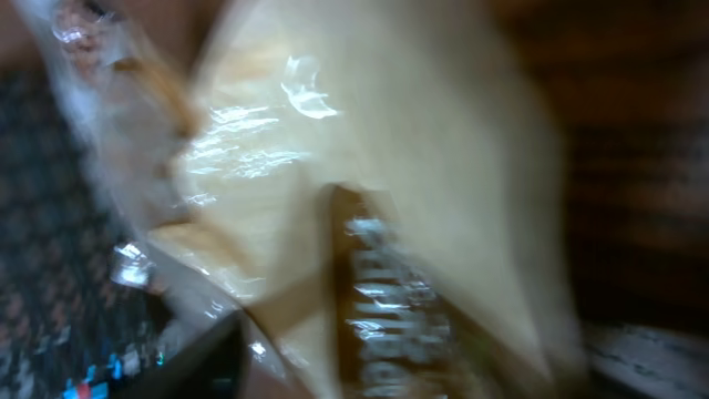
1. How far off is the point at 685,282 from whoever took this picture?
2.4 in.
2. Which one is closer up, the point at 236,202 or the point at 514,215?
The point at 514,215.
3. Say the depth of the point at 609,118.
2.4 in.
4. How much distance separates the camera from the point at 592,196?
2.6 in.
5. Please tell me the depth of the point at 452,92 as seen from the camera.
3.0 in.
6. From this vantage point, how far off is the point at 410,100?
3.3 in.
